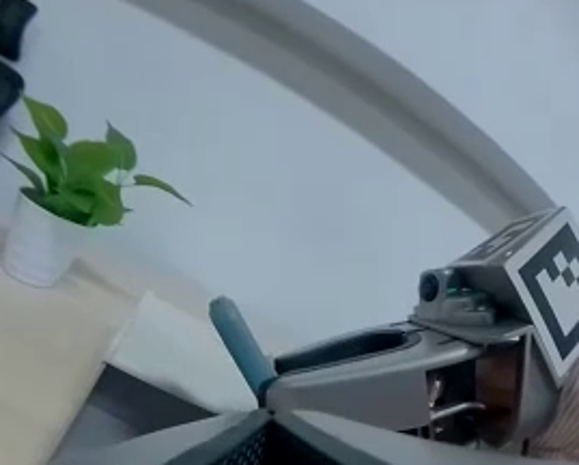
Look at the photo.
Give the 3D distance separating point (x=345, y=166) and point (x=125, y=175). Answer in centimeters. 65.5
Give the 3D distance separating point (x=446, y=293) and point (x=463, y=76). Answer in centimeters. 87.0
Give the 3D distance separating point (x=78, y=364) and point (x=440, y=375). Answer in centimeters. 31.2
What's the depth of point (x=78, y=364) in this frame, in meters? 0.267
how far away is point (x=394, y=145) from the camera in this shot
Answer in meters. 0.935
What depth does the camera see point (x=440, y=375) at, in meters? 0.138
